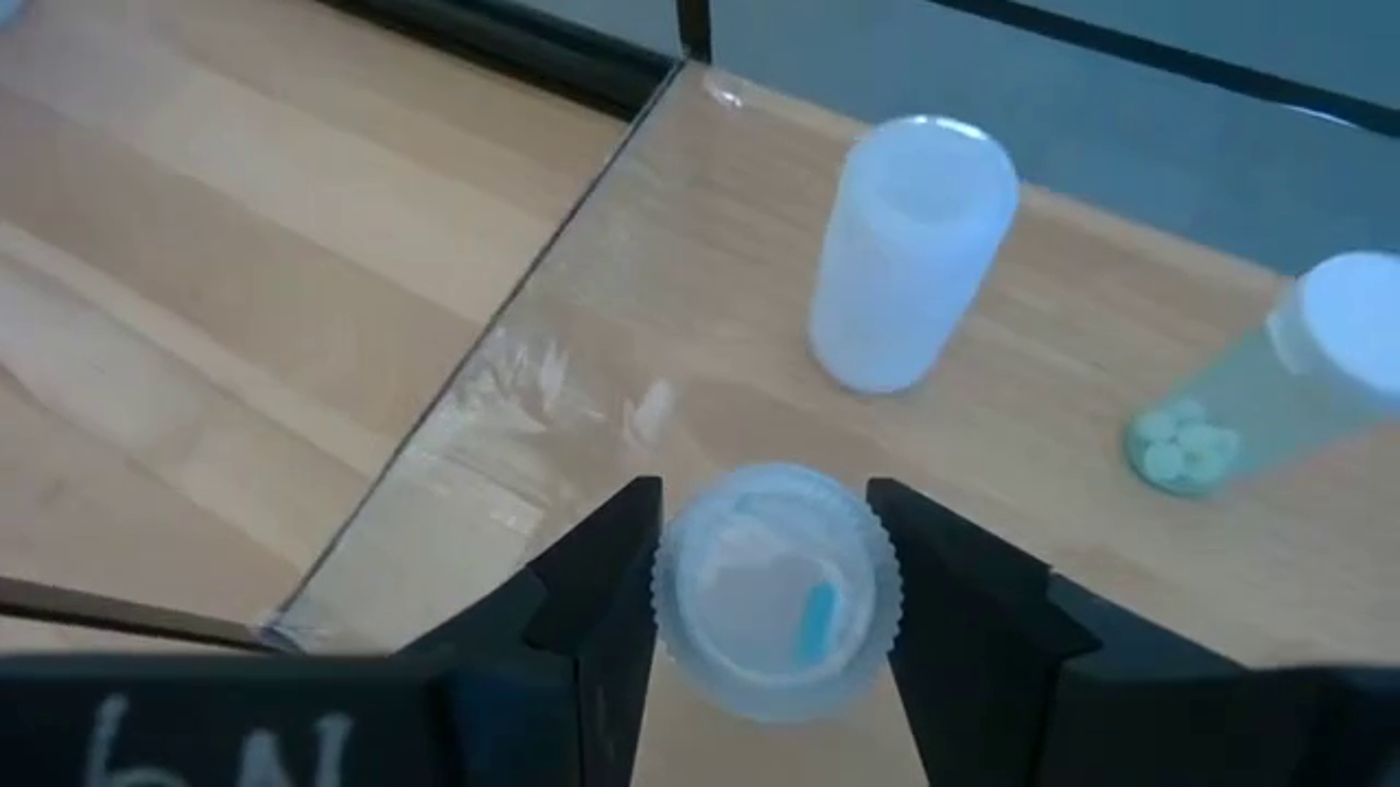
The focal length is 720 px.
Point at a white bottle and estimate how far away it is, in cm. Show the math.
Position in the image: (908, 250)
Endpoints: (830, 216), (977, 290)
Span in pixels = √((977 − 830)² + (290 − 216)²) = 165 px
Real span ≈ 3.2 cm
Distance = focal length × real span / span in pixels = 720 × 3.2 / 165 = 14.0 cm
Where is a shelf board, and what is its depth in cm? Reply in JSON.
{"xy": [1051, 457], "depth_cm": 16.6}
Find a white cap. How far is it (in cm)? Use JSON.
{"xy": [1355, 320], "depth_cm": 11.2}
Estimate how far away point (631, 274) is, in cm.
19.3
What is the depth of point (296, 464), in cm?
22.4
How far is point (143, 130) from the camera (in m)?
0.286
